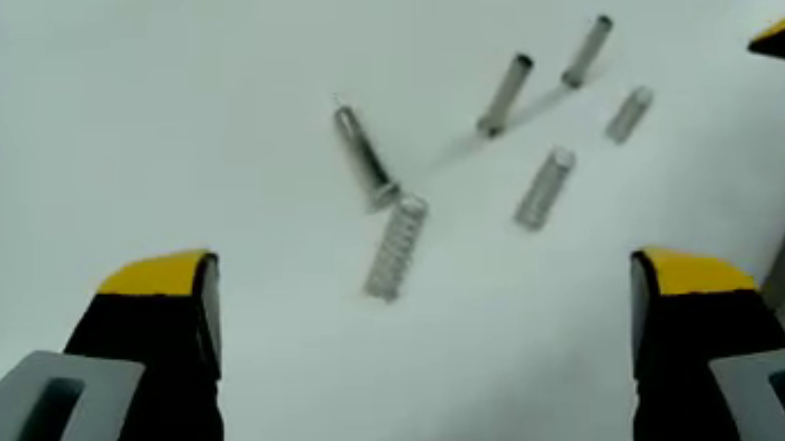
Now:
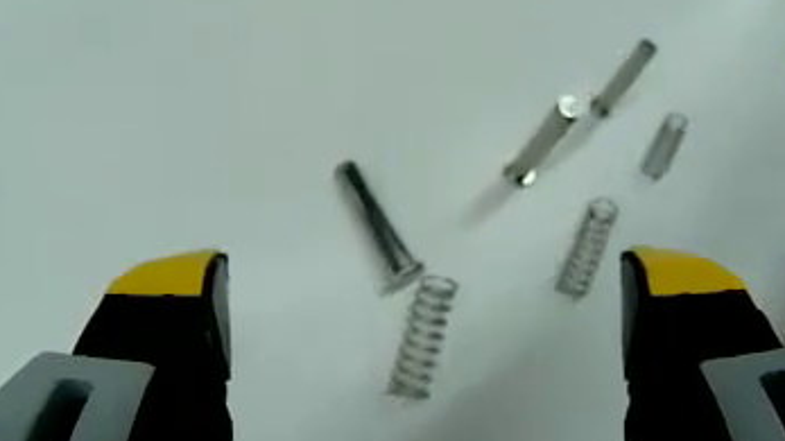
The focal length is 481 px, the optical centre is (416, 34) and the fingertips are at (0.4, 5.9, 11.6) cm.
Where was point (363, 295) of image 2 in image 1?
[351, 215]
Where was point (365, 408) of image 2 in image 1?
[345, 307]
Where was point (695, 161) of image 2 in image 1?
[660, 130]
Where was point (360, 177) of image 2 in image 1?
[354, 117]
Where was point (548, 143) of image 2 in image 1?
[511, 96]
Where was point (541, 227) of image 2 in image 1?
[507, 171]
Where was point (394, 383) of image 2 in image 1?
[369, 284]
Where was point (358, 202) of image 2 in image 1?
[352, 137]
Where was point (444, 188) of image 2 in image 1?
[425, 131]
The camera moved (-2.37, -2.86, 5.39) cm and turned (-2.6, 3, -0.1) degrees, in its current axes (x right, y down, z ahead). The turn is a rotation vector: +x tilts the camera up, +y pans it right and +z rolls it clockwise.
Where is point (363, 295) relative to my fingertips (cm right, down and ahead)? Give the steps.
Same point in image 1: (351, 215)
Lens distortion: too large to triangulate
Depth ≈ 17.4 cm
Right of the camera ≈ -2.2 cm
Down from the camera ≈ 10.6 cm
Offset = (right, down, depth) − fingertips = (-2.2, 10.6, 17.4) − (0.4, 5.9, 11.6) = (-2.6, 4.7, 5.8) cm
Between the fingers? no
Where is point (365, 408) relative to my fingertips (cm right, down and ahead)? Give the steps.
Same point in image 1: (345, 307)
Lens distortion: too large to triangulate
Depth ≈ 14.0 cm
Right of the camera ≈ -1.9 cm
Down from the camera ≈ 14.1 cm
Offset = (right, down, depth) − fingertips = (-1.9, 14.1, 14.0) − (0.4, 5.9, 11.6) = (-2.3, 8.2, 2.4) cm
Between the fingers? no
